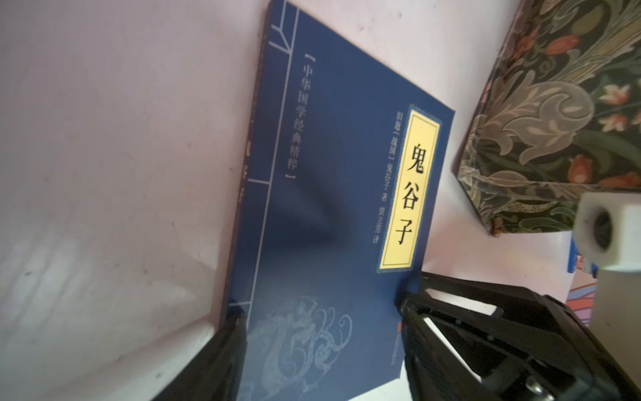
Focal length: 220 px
Judging by eye, the point at (498,297) is 16.0 centimetres from the camera.
The point at (294,306) lies at roughly 11.7 centimetres from the camera.
Seen from the camera, the point at (457,194) lies at a depth of 19.6 centimetres.
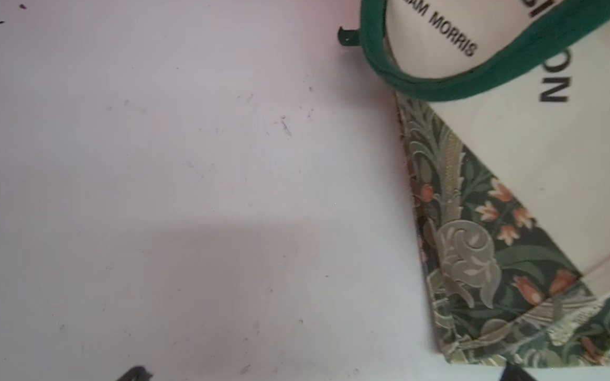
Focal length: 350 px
Judging by eye, the point at (605,74) is 15.4 centimetres from the camera.
The point at (72,52) lies at roughly 33.5 centimetres from the camera.
Seen from the camera, the point at (121,255) lies at a depth of 24.9 centimetres.
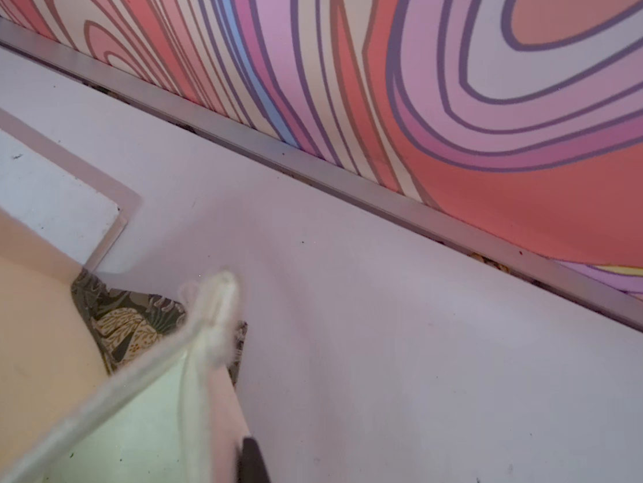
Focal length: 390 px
Judging by eye, the point at (241,112) is 33.4 centimetres from the camera.
The point at (87,74) lies at roughly 29.4 centimetres from the camera.
Seen from the camera, the point at (177,151) lies at a depth of 29.2 centimetres.
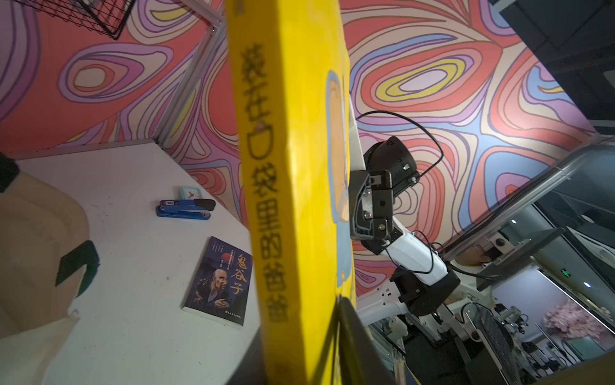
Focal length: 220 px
Judging by eye, the point at (192,310) is 48.3 centimetres from the camera.
The point at (395,346) lies at roughly 94.0 centimetres from the camera.
Seen from the camera, the point at (118,160) lies at a depth of 61.5 centimetres.
